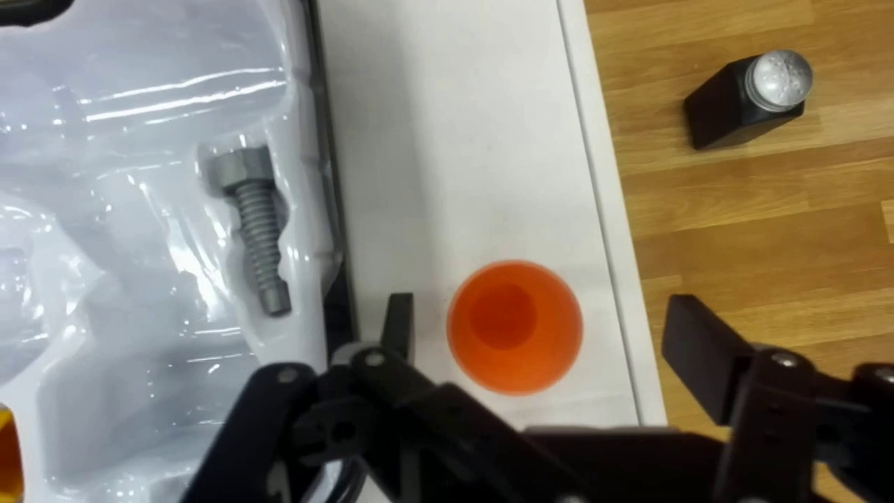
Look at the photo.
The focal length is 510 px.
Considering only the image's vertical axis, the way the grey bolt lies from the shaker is down.
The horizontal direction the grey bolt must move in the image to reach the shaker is right.
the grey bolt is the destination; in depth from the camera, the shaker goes closer
